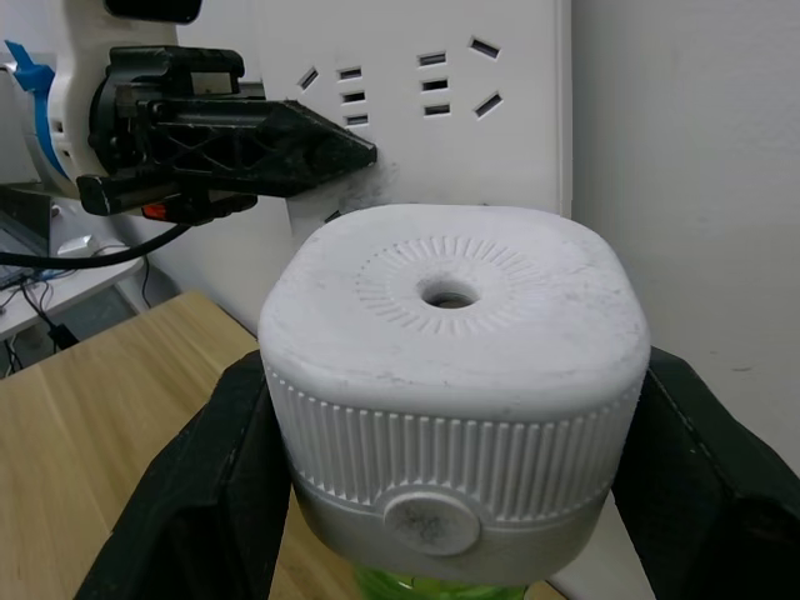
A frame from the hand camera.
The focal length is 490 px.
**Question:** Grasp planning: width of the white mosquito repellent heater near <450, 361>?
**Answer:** 5.1 centimeters.

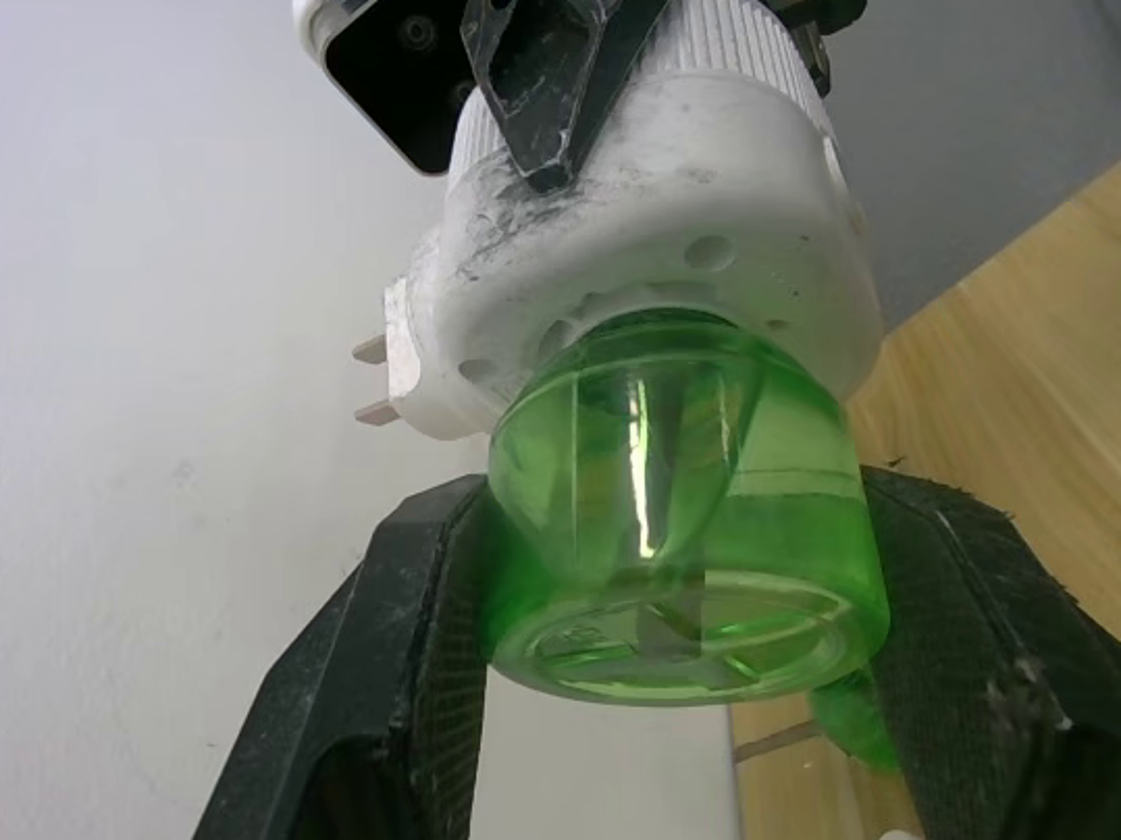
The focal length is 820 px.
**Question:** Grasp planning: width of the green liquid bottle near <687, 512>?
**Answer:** 3.7 centimeters.

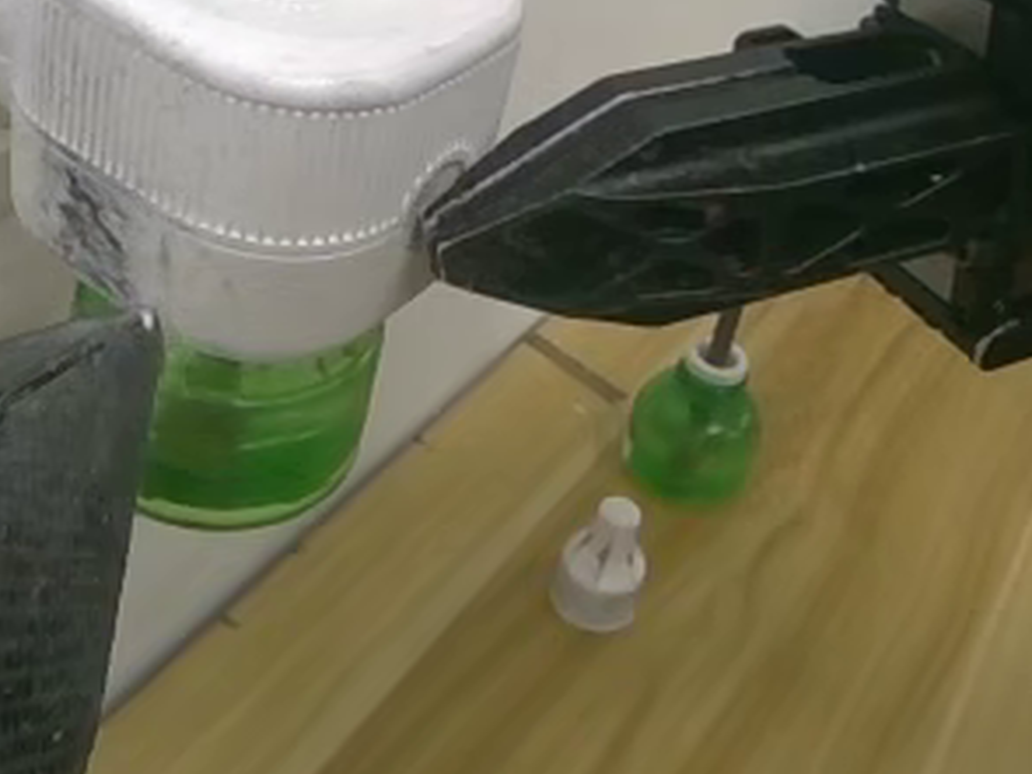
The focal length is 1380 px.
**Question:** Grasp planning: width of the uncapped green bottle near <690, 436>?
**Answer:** 4.0 centimeters.

